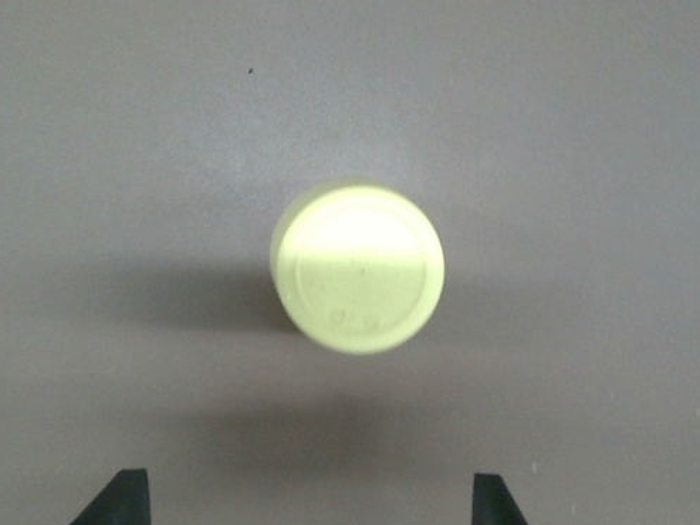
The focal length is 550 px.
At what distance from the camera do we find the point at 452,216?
0.267m

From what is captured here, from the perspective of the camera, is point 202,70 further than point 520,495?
No

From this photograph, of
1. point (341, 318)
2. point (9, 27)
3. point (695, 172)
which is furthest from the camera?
point (695, 172)

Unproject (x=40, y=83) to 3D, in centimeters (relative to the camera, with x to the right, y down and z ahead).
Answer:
(-14.1, -8.1, 25.2)

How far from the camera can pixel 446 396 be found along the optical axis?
272mm

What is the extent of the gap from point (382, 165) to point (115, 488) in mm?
181

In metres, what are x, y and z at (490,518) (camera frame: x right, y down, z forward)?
(0.033, 0.060, 0.124)

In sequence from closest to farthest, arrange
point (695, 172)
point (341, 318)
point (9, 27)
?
point (341, 318), point (9, 27), point (695, 172)

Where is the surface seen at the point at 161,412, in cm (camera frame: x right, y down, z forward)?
(-9.2, 7.3, 26.4)

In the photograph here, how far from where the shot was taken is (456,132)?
10.41 inches

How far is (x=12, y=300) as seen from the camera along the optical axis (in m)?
0.257

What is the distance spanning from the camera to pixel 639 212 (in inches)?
10.71

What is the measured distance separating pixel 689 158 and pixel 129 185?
0.891 ft

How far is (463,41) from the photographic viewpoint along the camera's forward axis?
0.860 ft

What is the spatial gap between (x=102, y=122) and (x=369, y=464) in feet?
0.681

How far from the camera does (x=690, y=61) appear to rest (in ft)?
0.882

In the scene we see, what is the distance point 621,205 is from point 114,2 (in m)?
0.257

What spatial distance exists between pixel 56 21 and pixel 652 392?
33.9cm

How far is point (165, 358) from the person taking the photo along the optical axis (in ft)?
0.863

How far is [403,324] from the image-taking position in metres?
0.186

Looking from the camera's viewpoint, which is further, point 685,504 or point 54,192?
point 685,504

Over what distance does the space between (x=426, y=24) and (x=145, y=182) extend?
0.494ft
